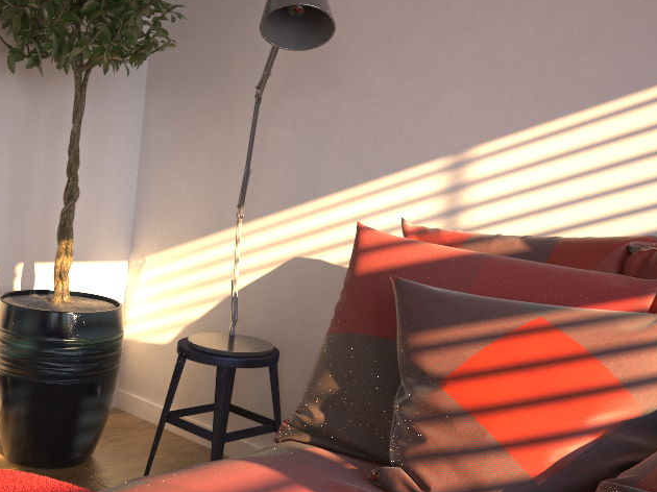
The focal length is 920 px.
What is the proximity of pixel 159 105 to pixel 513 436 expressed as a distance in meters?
2.39

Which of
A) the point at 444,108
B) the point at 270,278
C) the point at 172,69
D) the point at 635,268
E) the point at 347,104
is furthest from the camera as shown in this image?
the point at 172,69

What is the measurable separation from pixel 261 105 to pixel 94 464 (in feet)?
4.52

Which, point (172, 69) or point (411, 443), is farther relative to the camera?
point (172, 69)

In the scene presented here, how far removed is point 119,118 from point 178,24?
1.43ft

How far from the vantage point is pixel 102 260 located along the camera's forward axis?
366cm

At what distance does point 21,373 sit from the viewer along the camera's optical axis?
2.93 m

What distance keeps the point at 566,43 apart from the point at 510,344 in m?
1.08

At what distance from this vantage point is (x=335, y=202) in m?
3.06

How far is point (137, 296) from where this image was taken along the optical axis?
374 centimetres

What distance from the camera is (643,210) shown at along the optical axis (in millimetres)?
2405

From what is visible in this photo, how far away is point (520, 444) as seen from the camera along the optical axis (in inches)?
65.7

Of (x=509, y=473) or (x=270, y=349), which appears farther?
(x=270, y=349)

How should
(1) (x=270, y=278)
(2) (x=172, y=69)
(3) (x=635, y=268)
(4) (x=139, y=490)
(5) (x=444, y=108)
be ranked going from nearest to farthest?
(4) (x=139, y=490) < (3) (x=635, y=268) < (5) (x=444, y=108) < (1) (x=270, y=278) < (2) (x=172, y=69)

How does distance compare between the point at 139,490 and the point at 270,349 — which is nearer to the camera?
the point at 139,490

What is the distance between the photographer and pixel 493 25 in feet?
8.81

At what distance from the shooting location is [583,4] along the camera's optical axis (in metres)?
2.51

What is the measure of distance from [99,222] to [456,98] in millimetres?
1586

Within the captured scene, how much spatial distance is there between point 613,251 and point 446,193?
66 centimetres

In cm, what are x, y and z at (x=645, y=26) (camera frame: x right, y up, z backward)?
(81, 56, -241)

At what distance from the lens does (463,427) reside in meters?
1.71

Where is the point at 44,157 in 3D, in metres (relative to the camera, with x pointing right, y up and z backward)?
(-1.05, 0.33, -3.39)

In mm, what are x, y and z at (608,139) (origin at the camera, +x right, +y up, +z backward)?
(738, 282, -2467)
